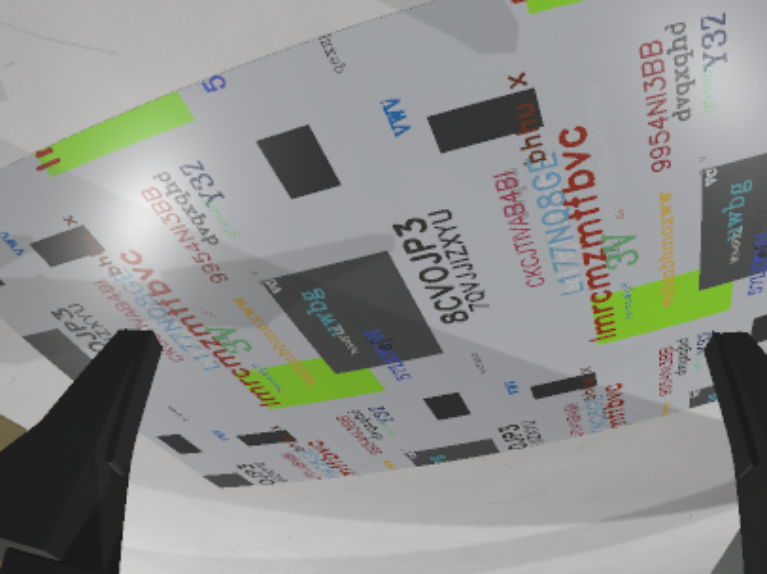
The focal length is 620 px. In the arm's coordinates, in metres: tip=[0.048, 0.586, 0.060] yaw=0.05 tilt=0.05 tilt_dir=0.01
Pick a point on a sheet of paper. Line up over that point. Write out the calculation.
Sheet of paper: at (467, 208)
Where the gripper would land: (423, 165)
Offset right in the picture: about 0.011 m
Offset up in the picture: about -0.015 m
Picture right, in the arm's axes = (cos(yaw), sin(yaw)) = (cos(0.05), sin(0.05)) = (0.999, 0.050)
Picture up, in the arm's axes = (-sin(yaw), cos(yaw)) = (-0.050, 0.999)
Move = offset right * picture right + offset up * picture up = 0.011 * (0.999, 0.050) + (-0.015) * (-0.050, 0.999) = (0.012, -0.014) m
New position = tip + move = (0.048, 0.586) + (0.012, -0.014) = (0.060, 0.572) m
Distance to move = sqrt(0.012^2 + (-0.014)^2) = 0.018 m
Lined up before the move (within 0.02 m)? 0.018 < 0.02, so yes
